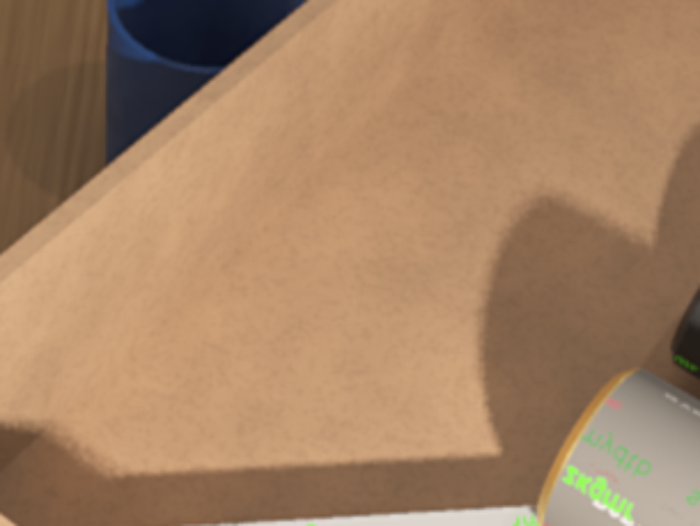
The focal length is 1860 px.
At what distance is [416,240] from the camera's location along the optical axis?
2.781ft

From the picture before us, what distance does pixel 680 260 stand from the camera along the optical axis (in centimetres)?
85.7

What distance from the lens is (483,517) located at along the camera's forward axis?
72.0 cm

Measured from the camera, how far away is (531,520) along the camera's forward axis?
0.721 meters

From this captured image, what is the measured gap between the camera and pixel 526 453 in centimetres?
78.2

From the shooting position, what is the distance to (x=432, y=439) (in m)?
0.782
